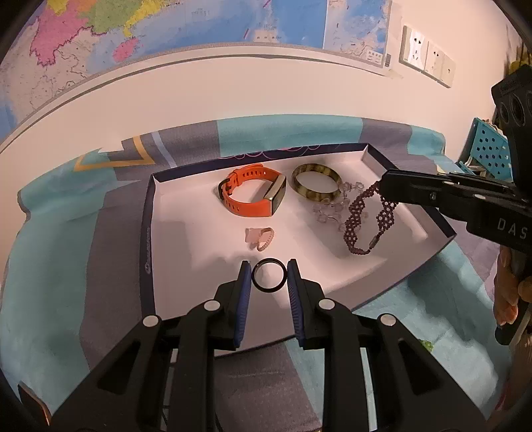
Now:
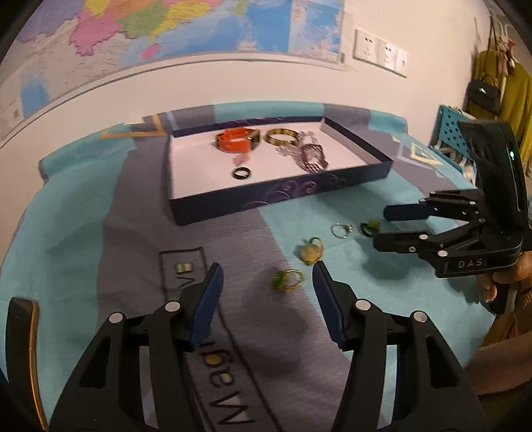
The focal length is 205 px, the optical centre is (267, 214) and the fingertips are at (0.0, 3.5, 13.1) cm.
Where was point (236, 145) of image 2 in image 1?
[250, 208]
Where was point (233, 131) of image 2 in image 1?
[244, 169]
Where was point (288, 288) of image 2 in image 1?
out of view
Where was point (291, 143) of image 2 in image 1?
[330, 197]
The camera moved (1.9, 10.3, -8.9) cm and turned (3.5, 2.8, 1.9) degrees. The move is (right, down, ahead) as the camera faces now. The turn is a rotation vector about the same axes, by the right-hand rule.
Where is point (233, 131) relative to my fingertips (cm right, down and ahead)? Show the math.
In image 1: (244, 169)
Lens distortion: too large to triangulate
Depth ≈ 31.2 cm
Right of the camera ≈ -5.6 cm
Down from the camera ≈ -13.6 cm
From the fingertips = (right, down, depth) − fingertips = (-5.6, -13.6, 31.2) − (0.0, 3.5, 13.1) = (-5.6, -17.1, 18.1) cm
Would the fingertips close on that exact spot? no
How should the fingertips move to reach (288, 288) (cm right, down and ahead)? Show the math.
In image 1: out of view, so can't triangulate
Depth ≈ 14.4 cm
Right of the camera ≈ 1.5 cm
Down from the camera ≈ 5.5 cm
From the fingertips = (right, down, depth) − fingertips = (1.5, 5.5, 14.4) − (0.0, 3.5, 13.1) = (1.5, 2.0, 1.3) cm
Would the fingertips close on that exact spot? no
